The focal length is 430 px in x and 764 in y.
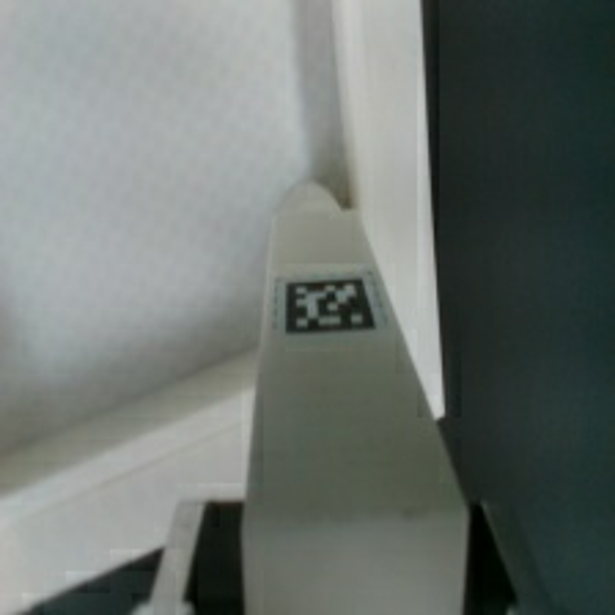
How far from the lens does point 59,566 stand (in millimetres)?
177

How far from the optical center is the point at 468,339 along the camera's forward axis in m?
0.21

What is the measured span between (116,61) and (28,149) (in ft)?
0.13

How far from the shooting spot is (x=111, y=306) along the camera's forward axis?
0.18m

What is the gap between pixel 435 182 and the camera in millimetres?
192

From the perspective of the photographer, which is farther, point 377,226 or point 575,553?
point 575,553

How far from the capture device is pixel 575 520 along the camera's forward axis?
0.756 feet

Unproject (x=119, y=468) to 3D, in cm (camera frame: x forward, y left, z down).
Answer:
(16.5, 7.3, 3.5)

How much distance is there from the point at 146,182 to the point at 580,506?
23.3 centimetres

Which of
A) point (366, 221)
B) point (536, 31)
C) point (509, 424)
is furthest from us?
point (509, 424)

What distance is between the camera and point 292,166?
0.599 ft

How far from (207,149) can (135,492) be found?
81mm

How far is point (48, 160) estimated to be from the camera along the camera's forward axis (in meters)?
0.17

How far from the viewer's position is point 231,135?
0.18m

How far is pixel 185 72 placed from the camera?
172 mm

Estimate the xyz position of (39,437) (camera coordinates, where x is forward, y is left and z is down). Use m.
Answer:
(0.184, 0.115, 0.032)

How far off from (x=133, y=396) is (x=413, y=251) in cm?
12.2

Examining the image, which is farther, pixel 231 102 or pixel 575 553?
pixel 575 553

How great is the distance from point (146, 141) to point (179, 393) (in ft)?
0.19

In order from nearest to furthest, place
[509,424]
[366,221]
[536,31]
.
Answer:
[366,221], [536,31], [509,424]

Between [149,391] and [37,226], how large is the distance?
57 millimetres

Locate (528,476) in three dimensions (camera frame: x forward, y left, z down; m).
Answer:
(0.222, -0.110, 0.050)
